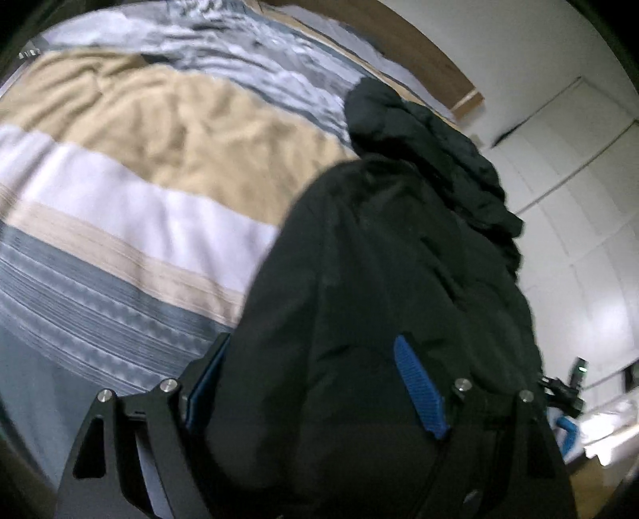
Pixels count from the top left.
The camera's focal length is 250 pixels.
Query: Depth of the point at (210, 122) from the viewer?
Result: Around 19.2 centimeters.
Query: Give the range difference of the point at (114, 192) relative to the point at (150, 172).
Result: -2.5 centimeters.
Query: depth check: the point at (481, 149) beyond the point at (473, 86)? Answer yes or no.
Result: yes
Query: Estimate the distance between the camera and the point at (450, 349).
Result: It's 13.6 centimeters away.
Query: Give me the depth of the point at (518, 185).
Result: Maybe 136.5 centimeters.
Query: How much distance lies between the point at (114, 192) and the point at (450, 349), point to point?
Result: approx 24.4 centimeters
